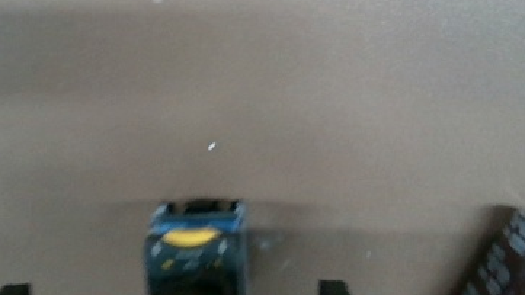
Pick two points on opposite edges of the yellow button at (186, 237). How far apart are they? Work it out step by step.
True size ~ 1.6 cm
Opposite edges: (162, 239), (218, 236)
Apparent size = sqrt((218 - 162)**2 + (239 - 236)**2) = 56 px
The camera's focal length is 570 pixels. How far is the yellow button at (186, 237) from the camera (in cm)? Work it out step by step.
Depth = focal length * true size / apparent size = 570 * 1.6 / 56 = 16.3 cm
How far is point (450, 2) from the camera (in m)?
0.177
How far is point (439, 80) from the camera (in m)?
0.182
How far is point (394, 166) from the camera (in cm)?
18.9
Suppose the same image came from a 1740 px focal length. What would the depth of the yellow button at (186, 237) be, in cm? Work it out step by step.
Depth = focal length * true size / apparent size = 1740 * 1.6 / 56 = 49.7 cm
